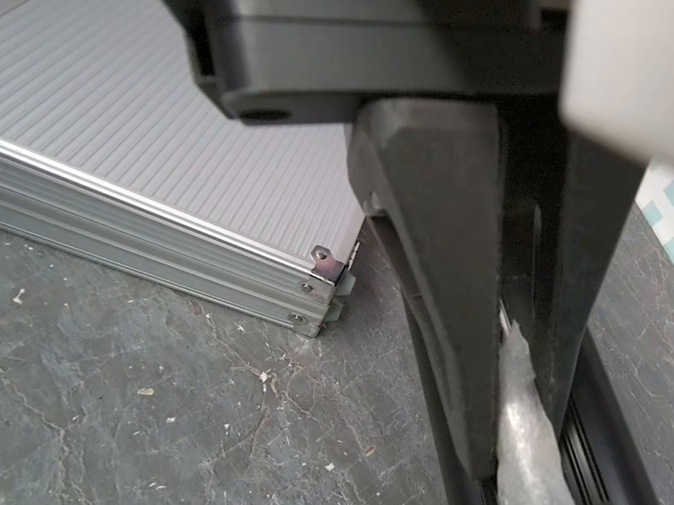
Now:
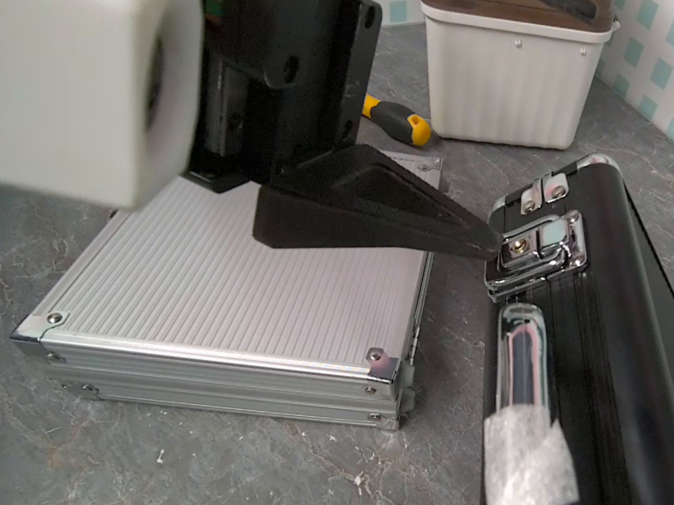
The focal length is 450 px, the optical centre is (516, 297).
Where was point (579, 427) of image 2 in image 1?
moved
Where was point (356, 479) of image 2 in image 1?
[262, 375]
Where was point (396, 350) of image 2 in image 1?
[342, 256]
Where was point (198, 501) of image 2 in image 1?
[65, 356]
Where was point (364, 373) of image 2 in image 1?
[307, 268]
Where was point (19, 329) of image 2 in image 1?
out of view
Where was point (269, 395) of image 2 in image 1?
[182, 262]
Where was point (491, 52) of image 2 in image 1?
hidden
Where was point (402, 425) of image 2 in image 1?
[320, 334]
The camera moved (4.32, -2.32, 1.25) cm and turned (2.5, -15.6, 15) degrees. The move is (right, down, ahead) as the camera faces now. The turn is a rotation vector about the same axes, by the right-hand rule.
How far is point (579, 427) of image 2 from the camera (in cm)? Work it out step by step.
Same point in image 1: it moved, so can't triangulate
Depth ≈ 12.3 cm
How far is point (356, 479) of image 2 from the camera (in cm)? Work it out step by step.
Same point in image 1: (262, 375)
Lens distortion: small, but non-square pixels can throw off triangulation
Depth ≈ 28.3 cm
